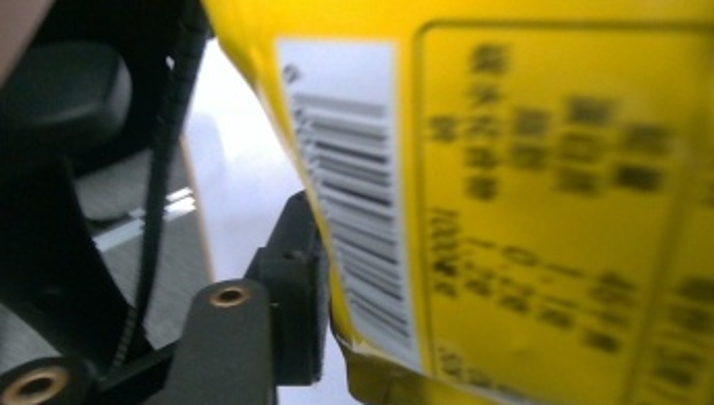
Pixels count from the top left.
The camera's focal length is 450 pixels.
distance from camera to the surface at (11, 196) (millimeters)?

247 millimeters

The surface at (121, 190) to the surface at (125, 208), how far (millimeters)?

91 millimeters

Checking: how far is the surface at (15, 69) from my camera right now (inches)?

9.2 inches

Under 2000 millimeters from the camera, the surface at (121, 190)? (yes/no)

yes

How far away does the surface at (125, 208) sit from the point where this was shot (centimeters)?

130.3 centimeters

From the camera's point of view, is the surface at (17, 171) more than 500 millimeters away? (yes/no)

no

